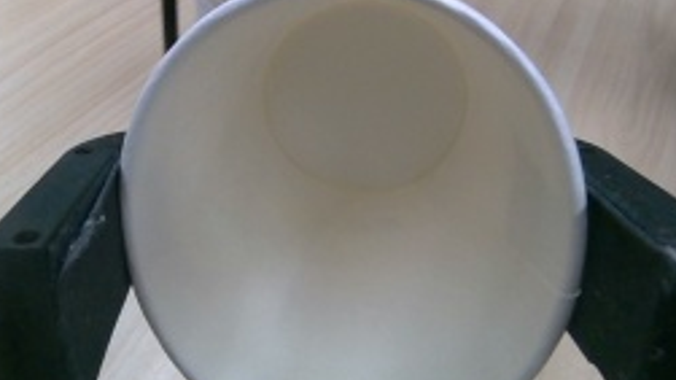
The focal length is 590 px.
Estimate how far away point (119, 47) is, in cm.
33.6
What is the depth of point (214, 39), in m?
0.09
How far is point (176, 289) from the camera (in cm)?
9.2
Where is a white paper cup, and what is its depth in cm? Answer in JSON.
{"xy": [354, 192], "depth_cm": 13.2}
